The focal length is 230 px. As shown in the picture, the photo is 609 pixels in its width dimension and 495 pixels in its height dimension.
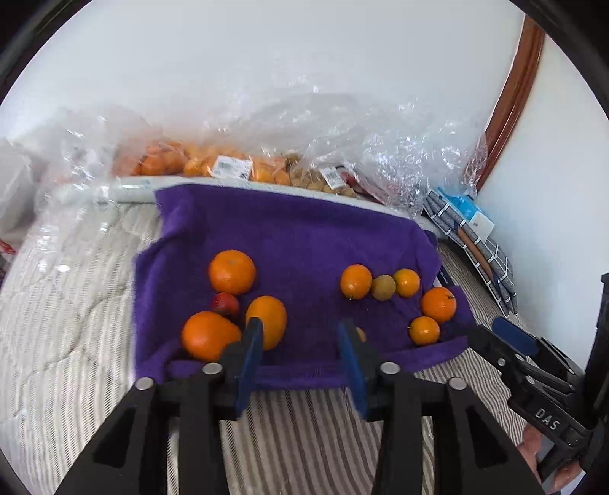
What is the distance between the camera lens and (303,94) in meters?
0.318

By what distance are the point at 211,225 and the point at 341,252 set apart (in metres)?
0.153

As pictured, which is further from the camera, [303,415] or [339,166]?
[339,166]

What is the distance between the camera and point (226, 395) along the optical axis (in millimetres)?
68

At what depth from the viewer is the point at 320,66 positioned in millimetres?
294

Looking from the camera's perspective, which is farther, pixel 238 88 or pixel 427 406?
pixel 238 88

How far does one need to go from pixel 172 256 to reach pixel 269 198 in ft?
0.454

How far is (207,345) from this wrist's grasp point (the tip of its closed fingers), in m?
0.061

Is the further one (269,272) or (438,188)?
(438,188)

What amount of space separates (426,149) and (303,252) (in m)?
0.264

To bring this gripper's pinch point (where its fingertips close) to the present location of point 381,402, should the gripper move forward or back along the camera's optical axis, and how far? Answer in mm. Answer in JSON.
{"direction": "back", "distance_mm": 65}

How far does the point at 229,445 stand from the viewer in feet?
0.394

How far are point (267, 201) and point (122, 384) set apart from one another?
0.789 feet

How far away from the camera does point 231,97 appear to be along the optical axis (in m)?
0.296

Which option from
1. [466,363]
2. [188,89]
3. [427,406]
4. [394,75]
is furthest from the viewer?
[394,75]

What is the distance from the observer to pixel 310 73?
0.301 metres

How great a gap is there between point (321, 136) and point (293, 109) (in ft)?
0.217

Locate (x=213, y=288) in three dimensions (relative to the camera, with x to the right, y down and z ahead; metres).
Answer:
(-0.076, 0.021, 0.192)

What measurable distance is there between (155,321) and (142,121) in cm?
30.9

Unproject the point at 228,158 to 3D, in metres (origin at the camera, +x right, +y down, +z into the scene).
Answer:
(-0.108, -0.156, 0.312)

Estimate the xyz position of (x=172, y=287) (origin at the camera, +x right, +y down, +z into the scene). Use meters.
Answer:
(-0.099, 0.018, 0.160)

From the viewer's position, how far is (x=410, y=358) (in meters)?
0.169

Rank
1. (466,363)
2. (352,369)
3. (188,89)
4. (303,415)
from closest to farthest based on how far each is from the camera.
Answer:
(352,369), (303,415), (466,363), (188,89)

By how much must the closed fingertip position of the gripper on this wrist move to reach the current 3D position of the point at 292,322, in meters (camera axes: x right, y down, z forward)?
(-0.008, 0.016, 0.069)

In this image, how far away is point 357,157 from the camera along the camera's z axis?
0.351 m

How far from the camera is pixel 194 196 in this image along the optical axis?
0.735 feet

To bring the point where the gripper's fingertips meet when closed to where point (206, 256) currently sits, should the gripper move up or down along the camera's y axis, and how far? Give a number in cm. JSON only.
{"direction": "up", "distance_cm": 4.2}
